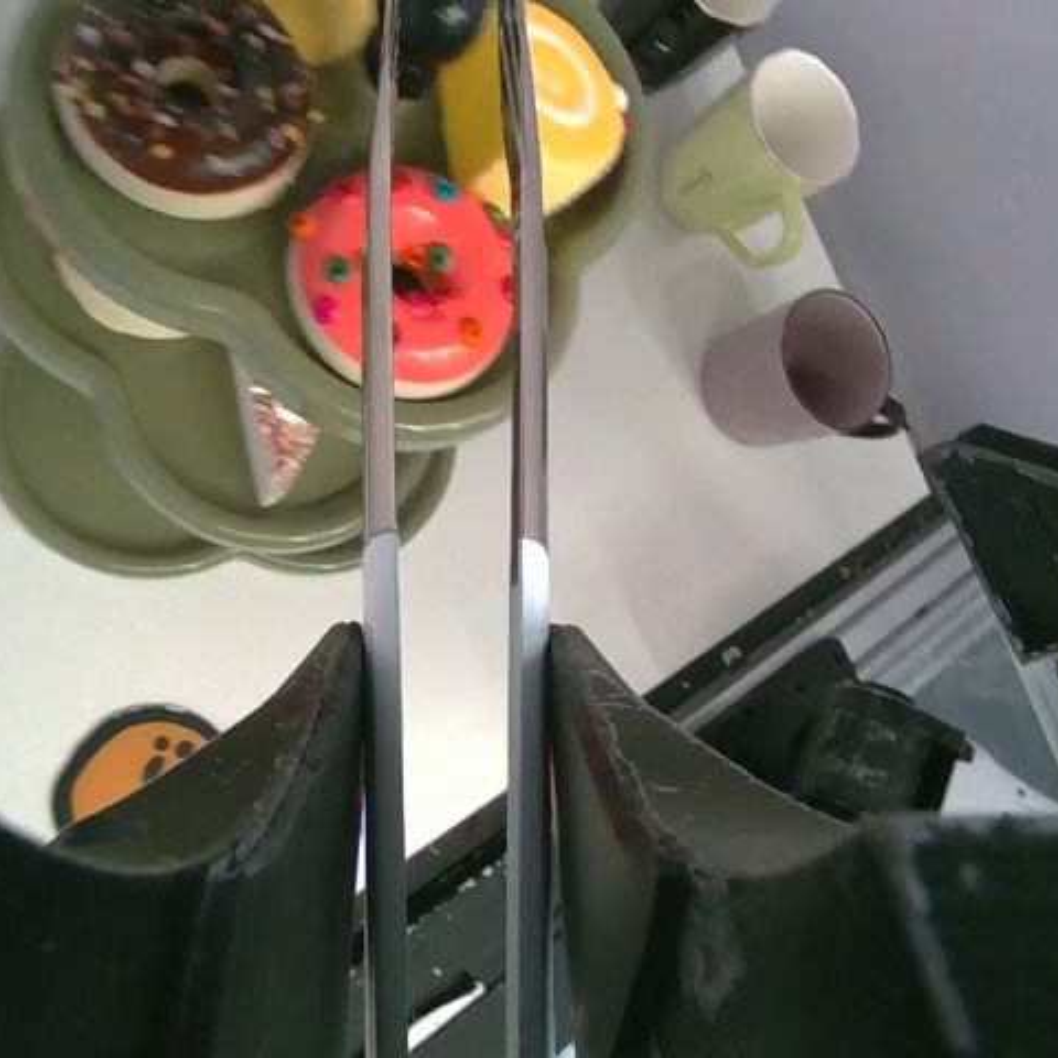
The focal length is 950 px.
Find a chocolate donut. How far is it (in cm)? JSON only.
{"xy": [188, 115], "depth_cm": 25.4}
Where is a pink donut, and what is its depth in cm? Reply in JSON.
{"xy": [455, 296], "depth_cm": 27.6}
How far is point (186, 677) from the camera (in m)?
0.50
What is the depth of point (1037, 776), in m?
0.74
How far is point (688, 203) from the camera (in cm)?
61.4
